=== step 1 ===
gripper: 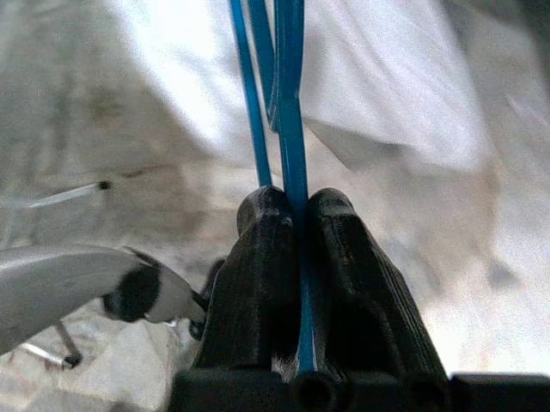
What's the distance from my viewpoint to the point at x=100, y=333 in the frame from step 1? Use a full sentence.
The point at x=100, y=333 in the frame from step 1 sits about 84.8 cm away.
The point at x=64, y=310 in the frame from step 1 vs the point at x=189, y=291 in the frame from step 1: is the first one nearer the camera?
yes
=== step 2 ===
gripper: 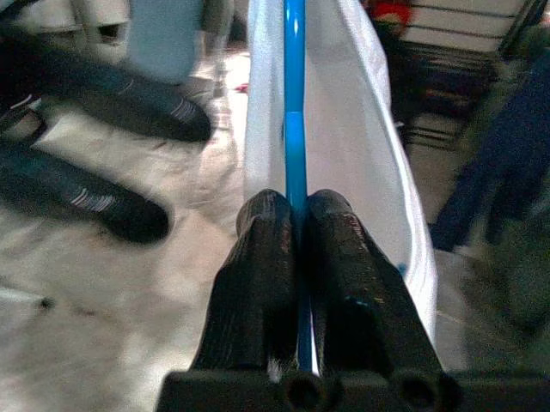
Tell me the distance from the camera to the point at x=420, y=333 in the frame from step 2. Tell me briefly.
It's roughly 6.4 cm from the lens.
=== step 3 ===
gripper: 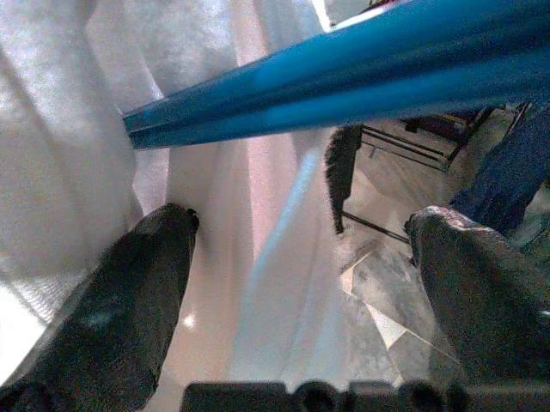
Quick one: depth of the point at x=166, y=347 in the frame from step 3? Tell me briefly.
Close to 7.6 cm.
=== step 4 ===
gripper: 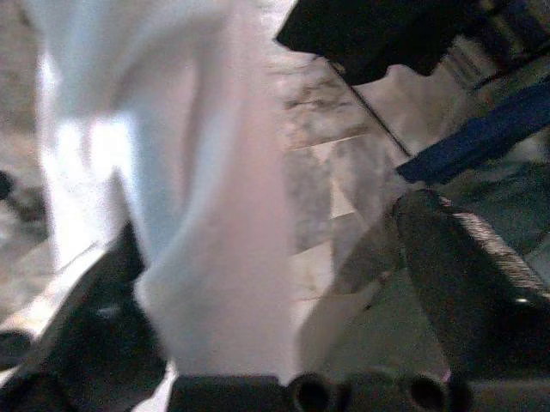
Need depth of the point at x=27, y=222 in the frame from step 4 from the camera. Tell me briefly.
Maybe 67.5 cm.
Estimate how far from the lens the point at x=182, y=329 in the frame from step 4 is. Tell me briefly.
6.5 cm.
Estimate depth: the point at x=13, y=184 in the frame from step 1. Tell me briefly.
That's 110.5 cm.
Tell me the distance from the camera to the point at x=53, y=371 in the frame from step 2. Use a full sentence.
The point at x=53, y=371 in the frame from step 2 sits about 80.0 cm away.
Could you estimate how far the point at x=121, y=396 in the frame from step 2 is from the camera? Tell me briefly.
77.3 cm from the camera.
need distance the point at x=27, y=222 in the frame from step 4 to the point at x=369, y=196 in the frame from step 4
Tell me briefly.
Looks like 86.7 cm.
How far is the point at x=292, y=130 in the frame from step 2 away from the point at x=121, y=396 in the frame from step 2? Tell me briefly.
Roughly 87.9 cm in a straight line.
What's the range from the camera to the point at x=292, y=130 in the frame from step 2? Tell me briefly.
9.9 cm from the camera.
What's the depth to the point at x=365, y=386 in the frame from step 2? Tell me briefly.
Depth: 6.0 cm.
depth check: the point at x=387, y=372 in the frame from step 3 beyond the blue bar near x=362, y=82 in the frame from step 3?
yes
